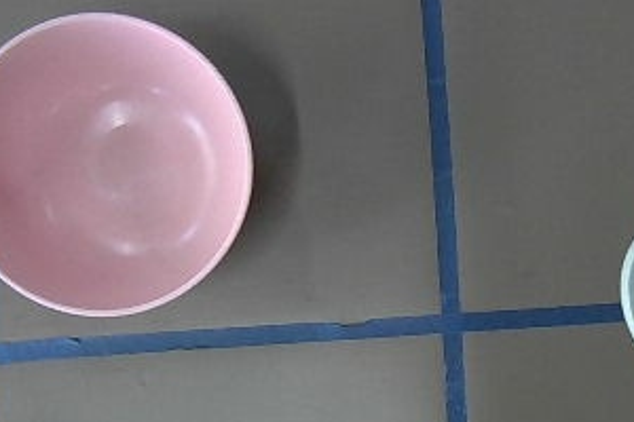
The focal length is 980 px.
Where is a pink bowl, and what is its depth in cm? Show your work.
Location: (100, 155)
Edge pixels: (100, 13), (100, 315)
Size in pixels = 315 - 13 = 302 px
True size ≈ 13.4 cm
Depth = focal length · true size / size in pixels = 980 · 13.4 / 302 = 43.5 cm
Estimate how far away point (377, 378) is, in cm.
49.6
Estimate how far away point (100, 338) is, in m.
0.49
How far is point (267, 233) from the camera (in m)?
0.49
